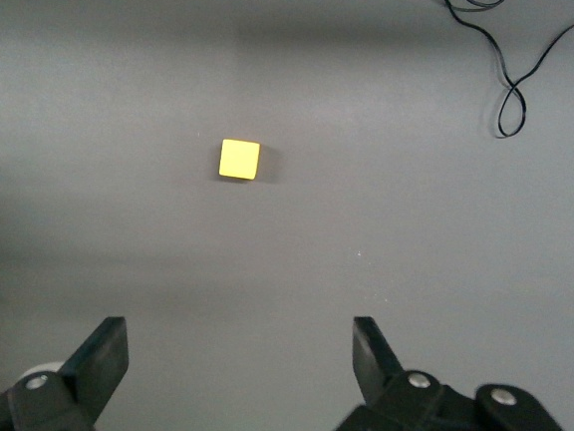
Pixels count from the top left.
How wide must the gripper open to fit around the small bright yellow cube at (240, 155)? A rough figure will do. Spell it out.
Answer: five centimetres
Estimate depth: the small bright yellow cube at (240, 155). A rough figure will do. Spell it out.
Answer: fifty-four centimetres
